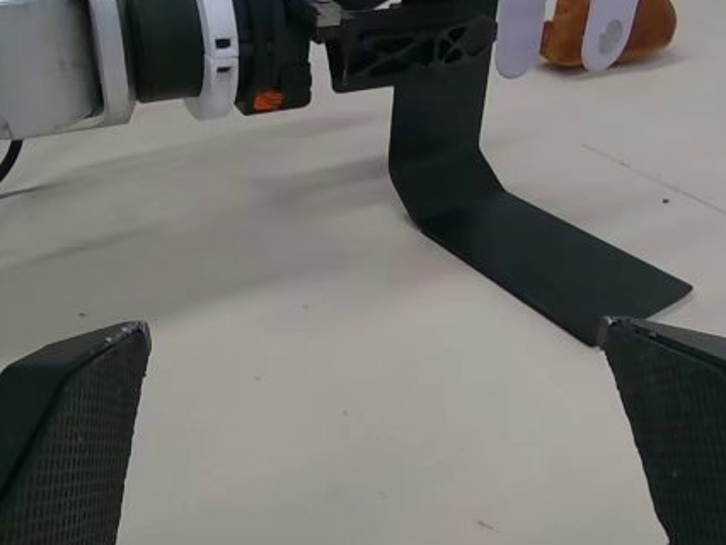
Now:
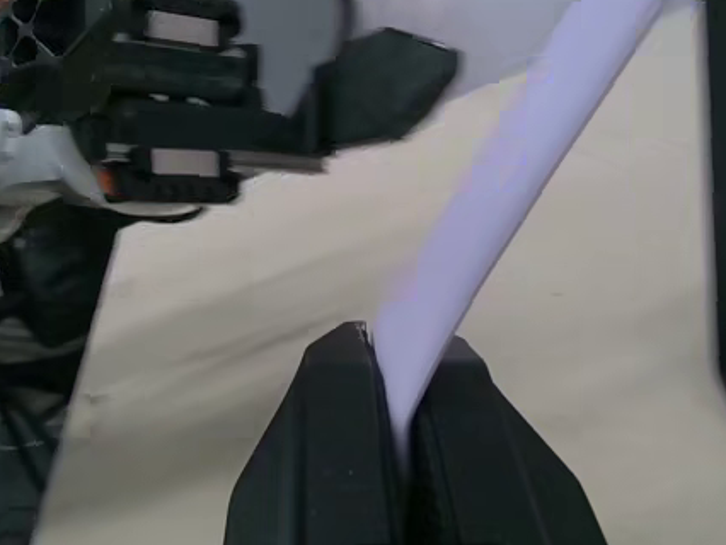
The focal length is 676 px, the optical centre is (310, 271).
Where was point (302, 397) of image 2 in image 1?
on the gripper
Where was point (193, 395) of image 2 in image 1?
out of view
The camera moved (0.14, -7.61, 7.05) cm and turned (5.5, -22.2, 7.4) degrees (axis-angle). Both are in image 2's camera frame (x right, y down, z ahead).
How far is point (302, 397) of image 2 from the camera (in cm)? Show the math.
Match in image 1: it moves with the camera, so can't triangulate
Depth by eye ≈ 7.1 cm
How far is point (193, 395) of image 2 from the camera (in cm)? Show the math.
Match in image 1: out of view, so can't triangulate
Depth by eye ≈ 35.2 cm
